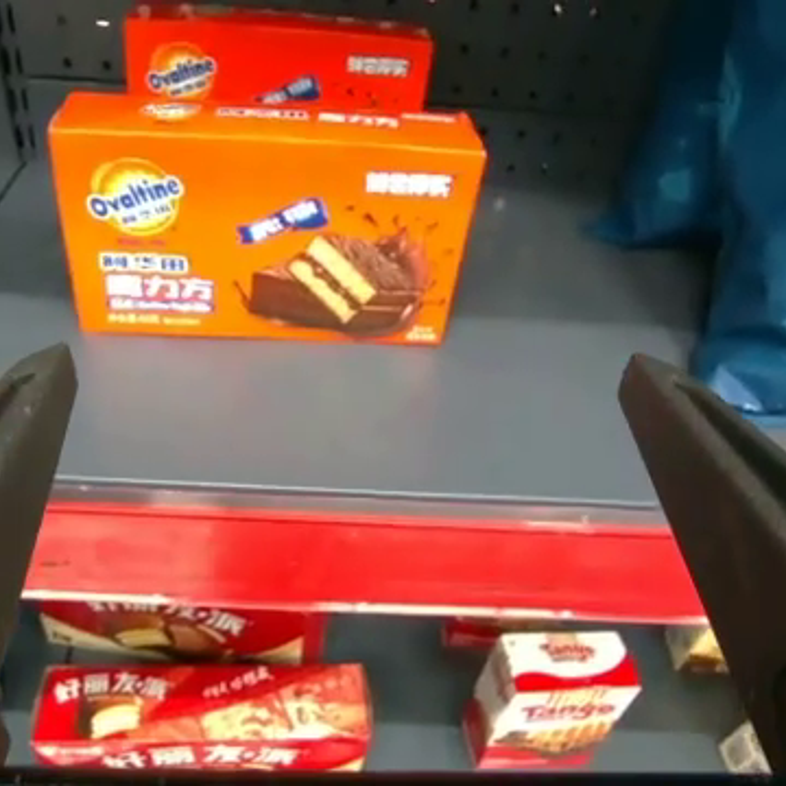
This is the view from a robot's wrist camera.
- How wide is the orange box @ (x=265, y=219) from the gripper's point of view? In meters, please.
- 0.105 m.
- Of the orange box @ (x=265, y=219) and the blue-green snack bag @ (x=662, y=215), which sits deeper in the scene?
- The blue-green snack bag.
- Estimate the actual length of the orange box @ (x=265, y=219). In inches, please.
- 7.1 in.
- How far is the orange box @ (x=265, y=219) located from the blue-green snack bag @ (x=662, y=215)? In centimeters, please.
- 30.2 cm.
